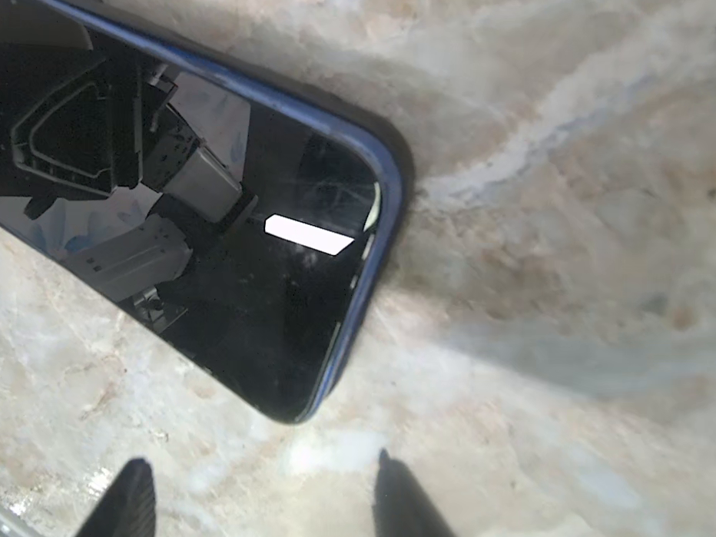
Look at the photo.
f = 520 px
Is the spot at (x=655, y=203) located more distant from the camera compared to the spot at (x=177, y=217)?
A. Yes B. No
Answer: B. No
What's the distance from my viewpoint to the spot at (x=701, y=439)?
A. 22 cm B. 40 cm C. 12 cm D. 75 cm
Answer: C. 12 cm
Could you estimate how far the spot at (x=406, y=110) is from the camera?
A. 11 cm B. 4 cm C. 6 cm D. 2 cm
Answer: A. 11 cm
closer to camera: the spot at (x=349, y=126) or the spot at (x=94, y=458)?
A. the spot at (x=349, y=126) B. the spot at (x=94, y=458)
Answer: A. the spot at (x=349, y=126)
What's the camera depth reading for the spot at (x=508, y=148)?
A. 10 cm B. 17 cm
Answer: A. 10 cm
